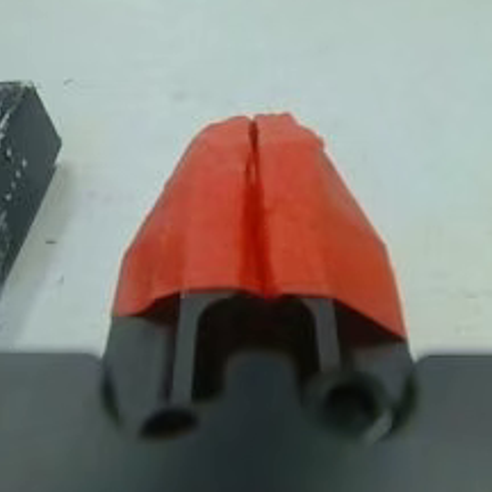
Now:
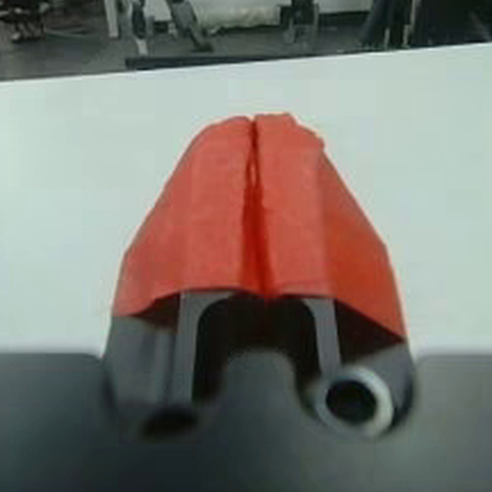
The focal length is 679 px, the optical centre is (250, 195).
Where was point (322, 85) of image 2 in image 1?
out of view
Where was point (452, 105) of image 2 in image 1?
out of view
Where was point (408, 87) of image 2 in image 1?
out of view
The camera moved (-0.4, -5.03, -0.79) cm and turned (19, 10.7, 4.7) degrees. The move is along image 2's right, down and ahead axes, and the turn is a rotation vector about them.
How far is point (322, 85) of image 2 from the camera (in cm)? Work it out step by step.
Match in image 1: out of view, so can't triangulate
Depth by eye ≈ 58.1 cm
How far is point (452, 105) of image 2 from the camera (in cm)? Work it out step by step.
Match in image 1: out of view, so can't triangulate
Depth by eye ≈ 51.4 cm
